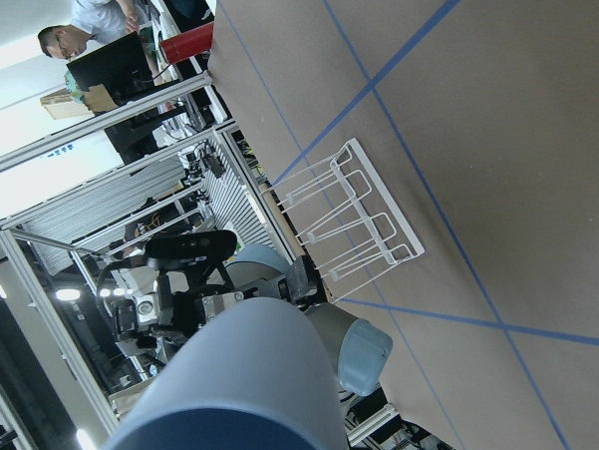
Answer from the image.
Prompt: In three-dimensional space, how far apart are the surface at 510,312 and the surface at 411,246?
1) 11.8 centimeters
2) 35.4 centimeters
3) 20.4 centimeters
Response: 3)

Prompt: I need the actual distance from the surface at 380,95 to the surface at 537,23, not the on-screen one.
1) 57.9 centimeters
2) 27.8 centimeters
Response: 2)

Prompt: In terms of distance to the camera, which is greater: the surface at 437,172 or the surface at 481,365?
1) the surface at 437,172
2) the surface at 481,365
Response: 2)

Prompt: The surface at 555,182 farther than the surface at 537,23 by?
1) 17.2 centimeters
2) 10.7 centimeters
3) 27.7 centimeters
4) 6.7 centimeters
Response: 4)

